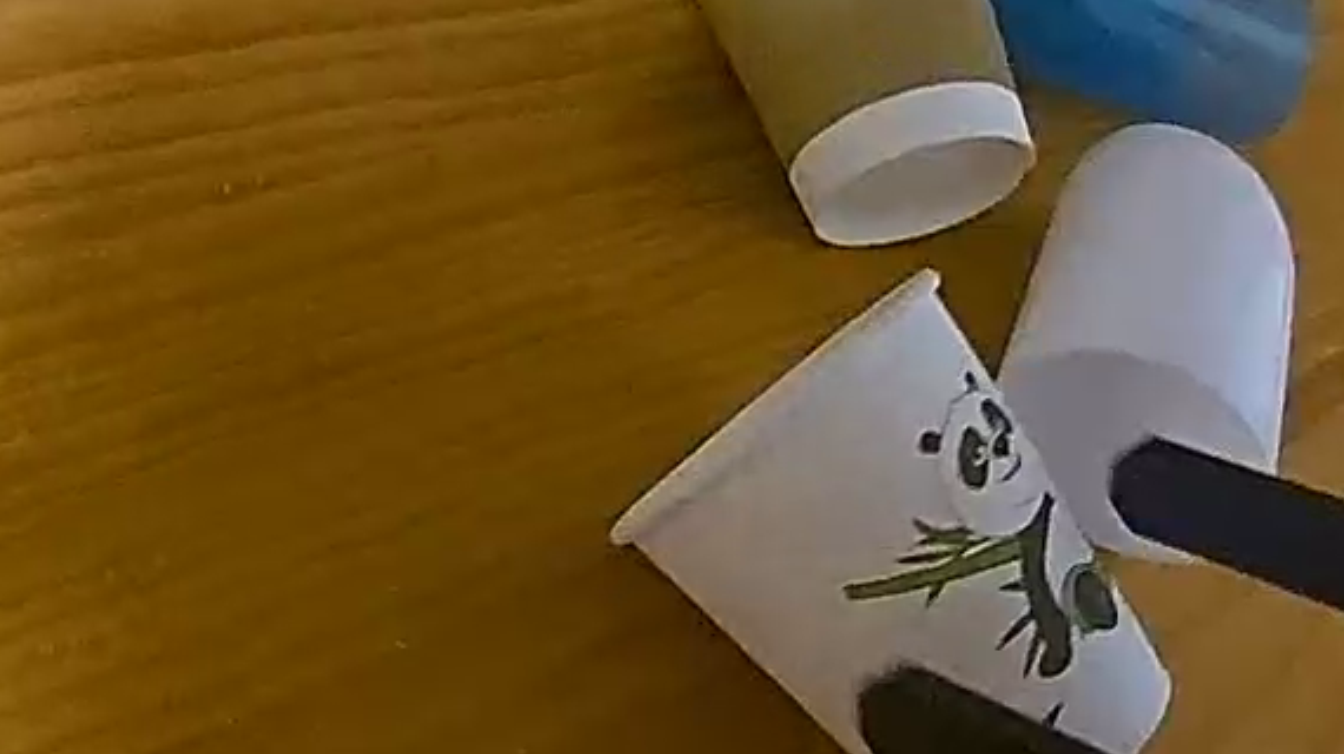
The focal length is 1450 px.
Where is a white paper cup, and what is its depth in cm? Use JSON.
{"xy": [873, 524], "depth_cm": 20.9}
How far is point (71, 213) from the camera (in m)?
0.26
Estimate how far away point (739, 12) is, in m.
0.30
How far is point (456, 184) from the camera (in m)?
0.29
